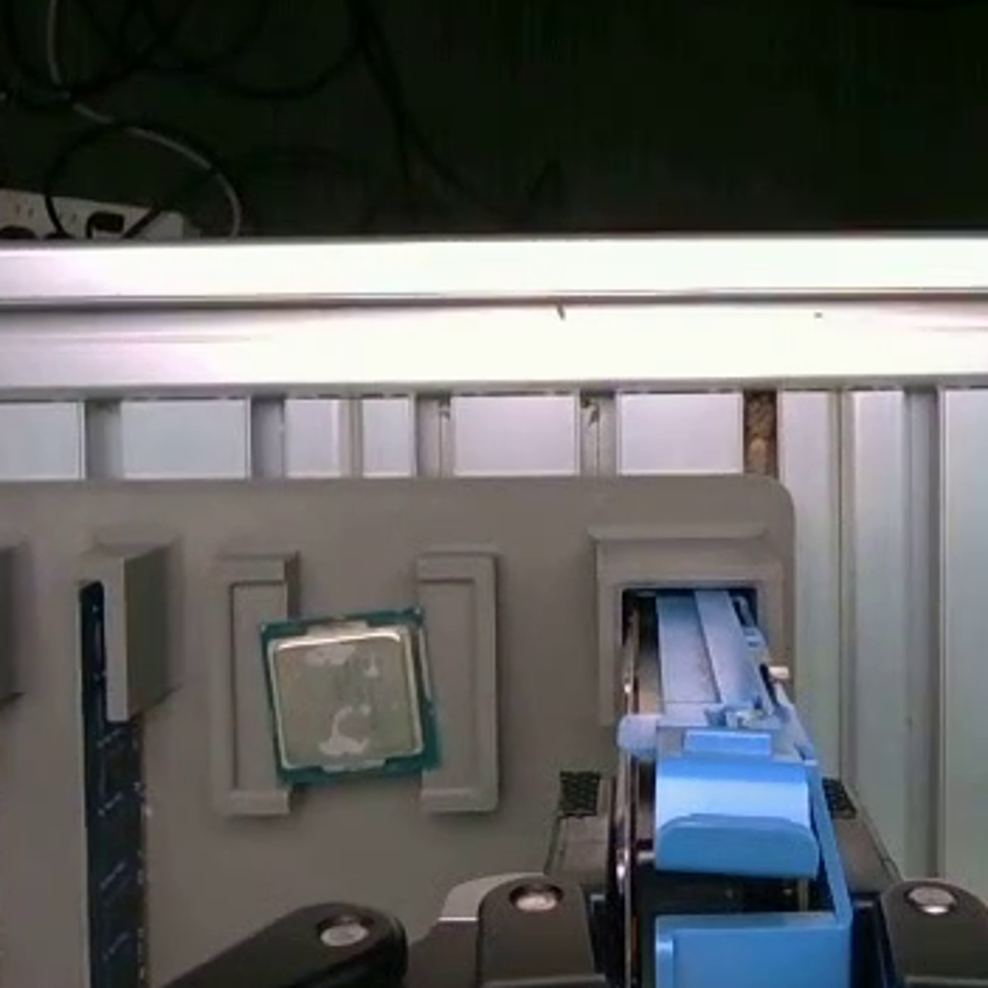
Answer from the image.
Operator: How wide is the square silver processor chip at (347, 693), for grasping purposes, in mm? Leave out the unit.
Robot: 36
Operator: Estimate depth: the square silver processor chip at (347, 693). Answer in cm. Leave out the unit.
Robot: 25.1
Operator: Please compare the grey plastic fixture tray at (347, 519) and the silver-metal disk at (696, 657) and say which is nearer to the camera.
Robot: silver-metal disk
